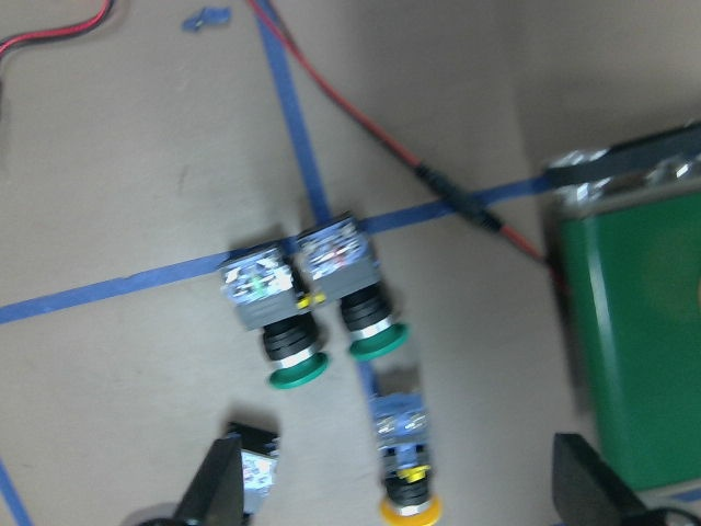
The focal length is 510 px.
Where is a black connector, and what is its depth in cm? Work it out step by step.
Position in the image: (461, 199)
Edges: (416, 168), (500, 229)
Apparent size = √((500 − 416)² + (229 − 168)²) = 104 px
Actual size ≈ 5.9 cm
Distance = focal length × actual size ÷ apparent size = 510 × 5.9 ÷ 104 = 28.9 cm
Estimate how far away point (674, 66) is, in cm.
28.2
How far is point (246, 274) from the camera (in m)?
0.269
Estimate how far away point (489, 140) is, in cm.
28.6
